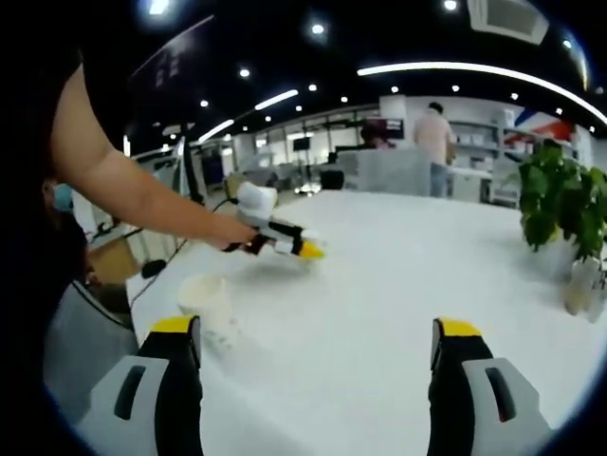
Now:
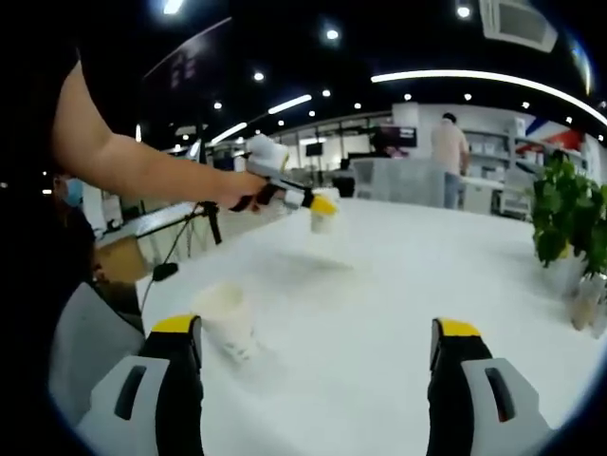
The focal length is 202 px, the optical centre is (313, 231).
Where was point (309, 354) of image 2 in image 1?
[291, 342]
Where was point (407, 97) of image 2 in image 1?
[394, 90]
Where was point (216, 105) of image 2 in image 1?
[203, 103]
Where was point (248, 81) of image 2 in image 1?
[234, 78]
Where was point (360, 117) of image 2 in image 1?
[348, 110]
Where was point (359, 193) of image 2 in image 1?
[347, 185]
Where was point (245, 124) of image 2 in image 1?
[232, 121]
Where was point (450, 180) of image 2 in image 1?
[437, 170]
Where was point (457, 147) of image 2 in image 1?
[443, 138]
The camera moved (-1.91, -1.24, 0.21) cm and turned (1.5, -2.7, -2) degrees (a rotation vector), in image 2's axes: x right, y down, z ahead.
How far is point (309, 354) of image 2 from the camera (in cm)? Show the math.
In image 1: (291, 342)
Lens distortion: too large to triangulate
Estimated depth ≈ 25.1 cm
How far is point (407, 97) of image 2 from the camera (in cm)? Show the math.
In image 1: (394, 90)
Lens distortion: too large to triangulate
Estimated depth ≈ 350.4 cm
